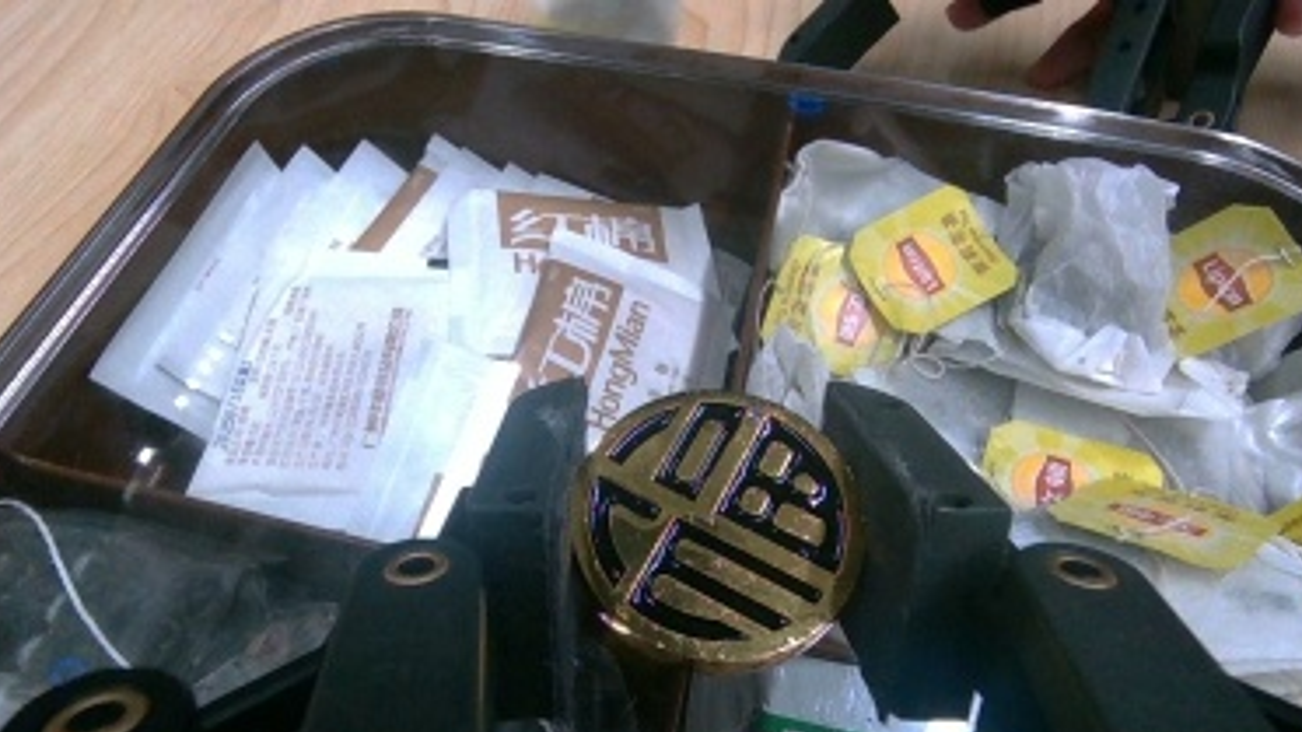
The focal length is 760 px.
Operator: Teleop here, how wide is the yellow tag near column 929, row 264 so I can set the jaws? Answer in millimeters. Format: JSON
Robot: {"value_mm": 30}
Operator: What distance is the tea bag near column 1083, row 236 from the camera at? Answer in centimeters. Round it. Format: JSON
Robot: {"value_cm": 15}
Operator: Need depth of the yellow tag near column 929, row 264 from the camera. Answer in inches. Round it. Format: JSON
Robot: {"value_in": 7}
